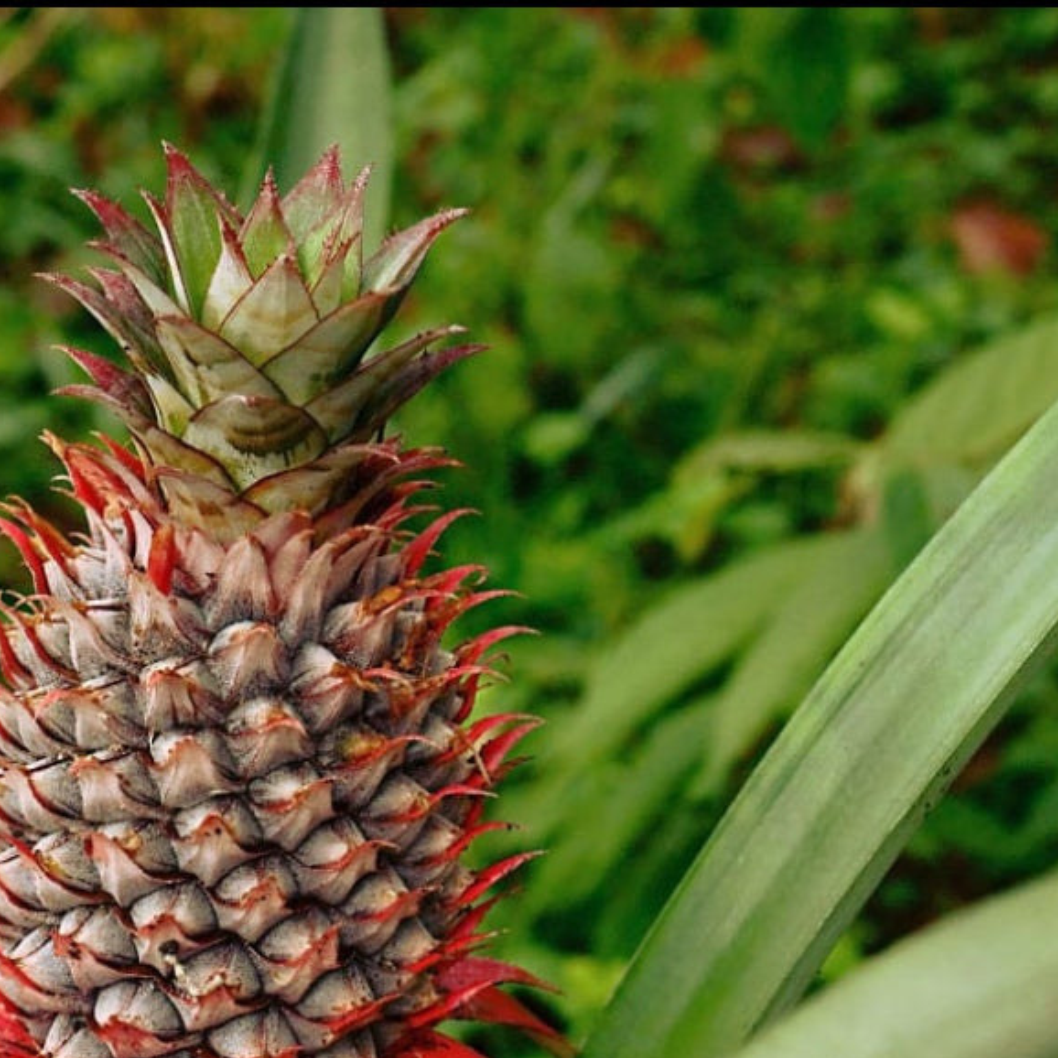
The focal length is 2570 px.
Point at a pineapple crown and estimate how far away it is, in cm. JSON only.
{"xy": [257, 335], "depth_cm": 50.2}
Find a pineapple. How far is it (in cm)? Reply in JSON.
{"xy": [231, 680], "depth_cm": 51.5}
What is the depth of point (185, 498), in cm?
51.6
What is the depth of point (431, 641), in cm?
53.4
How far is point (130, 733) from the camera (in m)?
0.52
